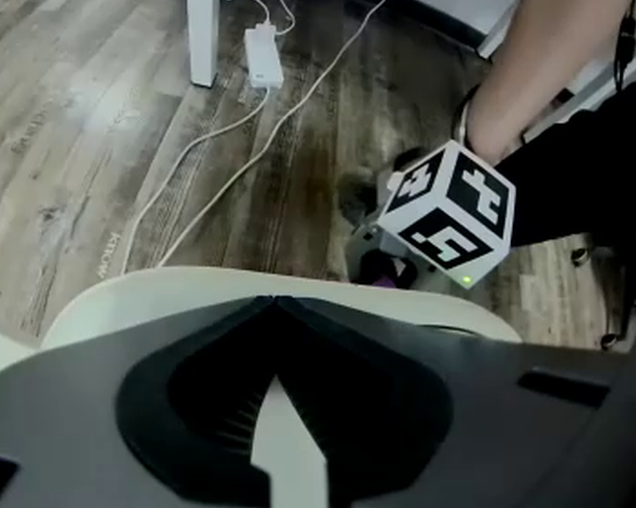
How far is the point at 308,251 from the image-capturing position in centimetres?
54.9

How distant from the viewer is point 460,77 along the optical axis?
0.894 m

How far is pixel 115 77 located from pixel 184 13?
1.081 ft

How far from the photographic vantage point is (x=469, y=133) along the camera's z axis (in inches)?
8.09

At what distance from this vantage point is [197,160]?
1.640 feet

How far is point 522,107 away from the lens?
17.5cm

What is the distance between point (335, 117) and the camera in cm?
63.8

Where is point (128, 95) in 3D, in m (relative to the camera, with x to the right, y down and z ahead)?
(-0.434, -0.342, 0.461)

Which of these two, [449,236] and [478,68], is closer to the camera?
[449,236]

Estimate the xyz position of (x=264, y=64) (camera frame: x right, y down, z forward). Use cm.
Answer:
(-12.4, -46.7, 56.4)

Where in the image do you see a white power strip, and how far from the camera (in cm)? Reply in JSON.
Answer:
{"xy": [264, 55], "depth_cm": 56.8}

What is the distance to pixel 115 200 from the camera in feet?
1.417

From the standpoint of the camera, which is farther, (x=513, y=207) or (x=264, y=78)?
(x=264, y=78)

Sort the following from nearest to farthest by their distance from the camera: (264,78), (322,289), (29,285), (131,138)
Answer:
(322,289)
(29,285)
(131,138)
(264,78)

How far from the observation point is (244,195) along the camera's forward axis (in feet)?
1.715

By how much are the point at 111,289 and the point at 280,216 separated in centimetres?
44.9

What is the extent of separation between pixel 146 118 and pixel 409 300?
0.610 metres

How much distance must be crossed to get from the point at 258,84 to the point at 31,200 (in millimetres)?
580
